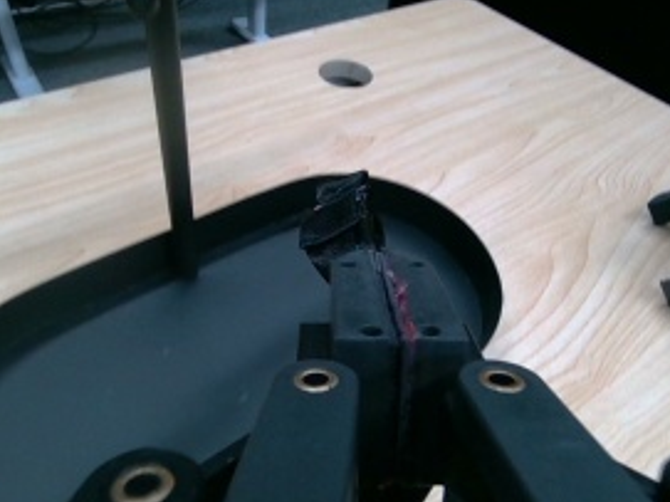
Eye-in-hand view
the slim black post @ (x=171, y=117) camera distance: 0.220 metres
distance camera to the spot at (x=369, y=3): 2.164 metres
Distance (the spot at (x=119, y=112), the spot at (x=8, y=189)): 0.107 metres
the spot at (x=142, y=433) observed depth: 0.242 metres
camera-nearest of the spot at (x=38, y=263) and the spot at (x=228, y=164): the spot at (x=38, y=263)
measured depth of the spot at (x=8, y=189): 0.341 metres
